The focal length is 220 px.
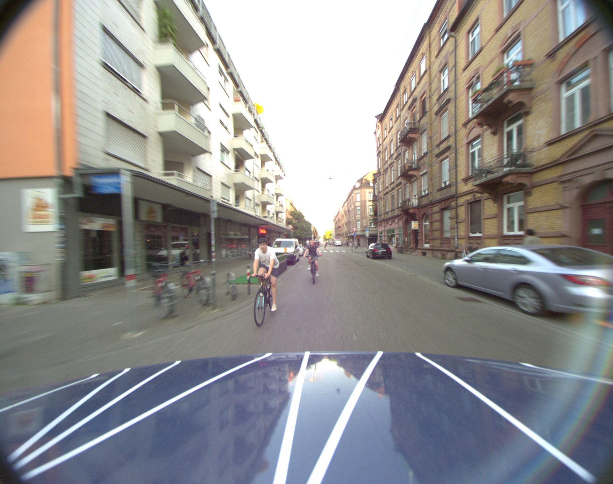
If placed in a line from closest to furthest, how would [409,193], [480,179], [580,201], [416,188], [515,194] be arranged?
[580,201] < [515,194] < [480,179] < [416,188] < [409,193]

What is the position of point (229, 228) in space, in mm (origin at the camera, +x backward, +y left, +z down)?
(-17293, 6244, -1242)

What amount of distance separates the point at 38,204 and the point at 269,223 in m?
16.5

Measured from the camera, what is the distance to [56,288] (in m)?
5.98

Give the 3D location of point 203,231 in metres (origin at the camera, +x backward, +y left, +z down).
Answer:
(-13.37, 6.47, -0.78)

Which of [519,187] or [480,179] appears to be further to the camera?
[480,179]

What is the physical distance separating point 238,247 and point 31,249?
13.0 metres

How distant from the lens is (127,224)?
26.9 ft

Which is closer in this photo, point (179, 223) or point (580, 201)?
point (580, 201)

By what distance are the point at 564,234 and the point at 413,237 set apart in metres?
13.2

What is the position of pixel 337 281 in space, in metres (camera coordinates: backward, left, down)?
(-9.43, -1.30, 1.63)

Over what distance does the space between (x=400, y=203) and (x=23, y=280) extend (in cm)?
2744

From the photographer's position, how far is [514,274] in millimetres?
4858

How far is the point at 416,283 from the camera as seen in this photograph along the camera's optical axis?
29.4 feet

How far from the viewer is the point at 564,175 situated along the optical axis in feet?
26.3

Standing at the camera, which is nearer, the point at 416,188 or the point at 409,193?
the point at 416,188

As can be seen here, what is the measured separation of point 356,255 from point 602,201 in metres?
20.6

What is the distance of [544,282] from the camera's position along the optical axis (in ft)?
13.8

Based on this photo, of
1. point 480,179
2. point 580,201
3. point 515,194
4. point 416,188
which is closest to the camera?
point 580,201

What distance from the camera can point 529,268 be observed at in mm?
4603

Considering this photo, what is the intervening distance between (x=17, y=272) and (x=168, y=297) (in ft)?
16.8

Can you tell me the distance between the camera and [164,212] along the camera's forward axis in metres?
10.0

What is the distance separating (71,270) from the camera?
6278 millimetres
